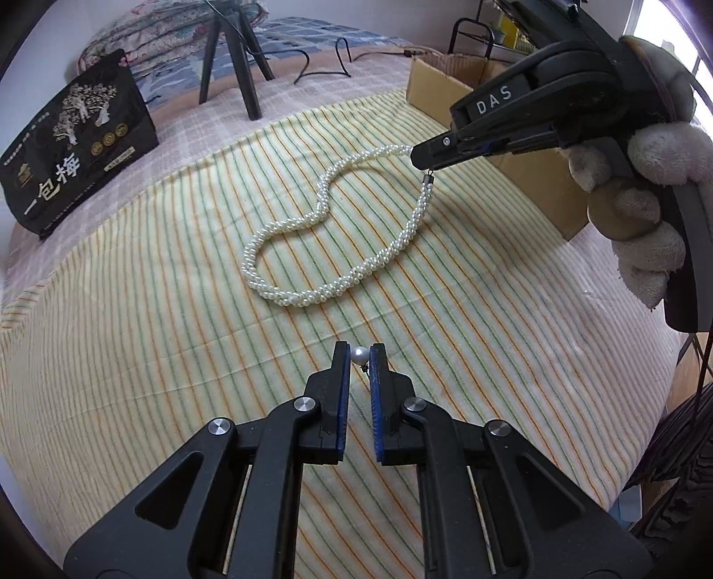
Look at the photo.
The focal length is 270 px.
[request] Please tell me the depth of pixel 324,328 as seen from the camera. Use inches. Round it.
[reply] 6
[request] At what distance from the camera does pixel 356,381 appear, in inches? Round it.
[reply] 5
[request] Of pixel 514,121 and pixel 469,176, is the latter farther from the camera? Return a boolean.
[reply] True
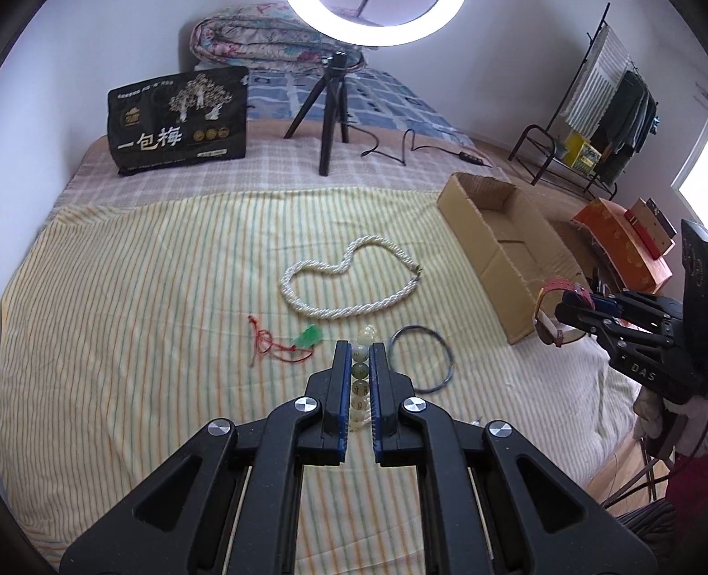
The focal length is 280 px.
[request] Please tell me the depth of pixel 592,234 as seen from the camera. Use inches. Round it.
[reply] 48
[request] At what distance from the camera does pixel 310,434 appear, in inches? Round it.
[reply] 3
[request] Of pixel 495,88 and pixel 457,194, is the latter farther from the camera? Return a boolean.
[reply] False
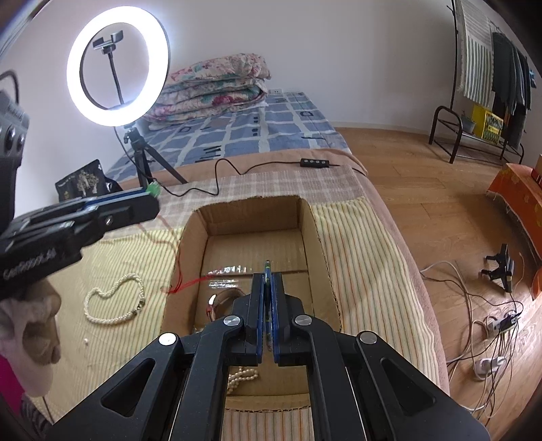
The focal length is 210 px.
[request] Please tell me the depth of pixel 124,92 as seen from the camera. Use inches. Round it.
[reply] 11
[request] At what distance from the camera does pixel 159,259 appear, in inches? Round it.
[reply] 13
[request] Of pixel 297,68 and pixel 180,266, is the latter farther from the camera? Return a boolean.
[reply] False
